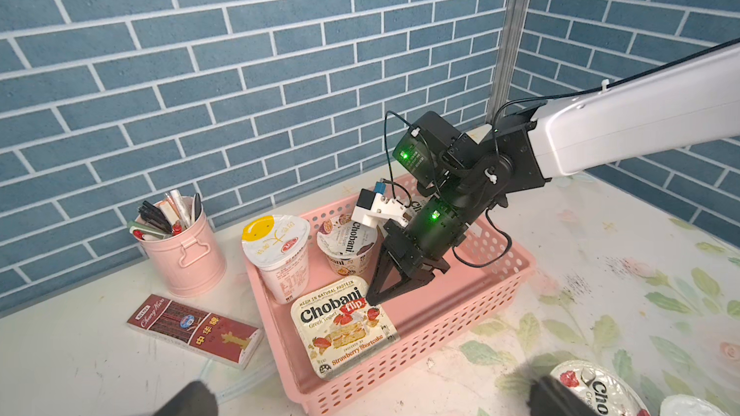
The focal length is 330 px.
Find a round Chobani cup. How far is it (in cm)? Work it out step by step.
Pixel: (347, 241)
Opposite edges: (335, 271), (351, 220)
Size in the image = sqrt((351 - 335)^2 + (271 - 220)^2) = 53 px
Physical size: about 7.9 cm
Depth = focal length * physical size / size in the image = 330 * 7.9 / 53 = 49.2 cm
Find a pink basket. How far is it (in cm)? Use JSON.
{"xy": [471, 282], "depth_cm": 50.6}
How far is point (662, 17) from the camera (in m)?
0.566
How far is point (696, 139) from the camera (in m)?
0.235
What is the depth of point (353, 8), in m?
0.584
